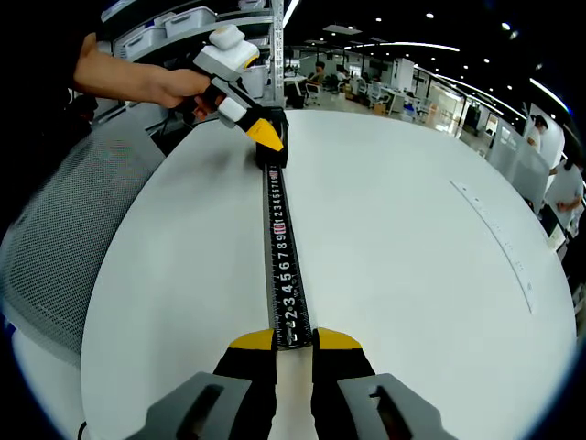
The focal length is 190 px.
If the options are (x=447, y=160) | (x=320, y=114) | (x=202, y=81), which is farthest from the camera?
(x=320, y=114)

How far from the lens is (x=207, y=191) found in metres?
0.238

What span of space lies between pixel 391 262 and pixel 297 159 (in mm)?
212

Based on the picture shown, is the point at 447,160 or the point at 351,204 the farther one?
the point at 447,160

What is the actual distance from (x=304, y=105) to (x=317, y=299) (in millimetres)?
4315

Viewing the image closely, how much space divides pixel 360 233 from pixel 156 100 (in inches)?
12.40

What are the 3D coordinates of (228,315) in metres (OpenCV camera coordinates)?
(-0.052, 0.063, 0.135)

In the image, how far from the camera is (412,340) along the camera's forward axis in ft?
0.388

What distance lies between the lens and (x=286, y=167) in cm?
27.4

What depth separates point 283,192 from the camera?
0.705 ft

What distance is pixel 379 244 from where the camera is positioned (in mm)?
182

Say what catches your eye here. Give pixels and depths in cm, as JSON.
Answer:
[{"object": "case", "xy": [272, 151], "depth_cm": 24.6}, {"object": "blade", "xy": [281, 252], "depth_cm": 15.9}]

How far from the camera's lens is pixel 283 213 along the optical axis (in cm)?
19.2

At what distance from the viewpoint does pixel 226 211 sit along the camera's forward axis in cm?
21.1

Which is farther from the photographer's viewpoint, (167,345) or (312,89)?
(312,89)

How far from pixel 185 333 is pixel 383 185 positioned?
0.289 metres

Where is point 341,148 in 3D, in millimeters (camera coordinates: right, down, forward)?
(87, -161, 329)

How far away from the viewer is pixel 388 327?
0.420 feet
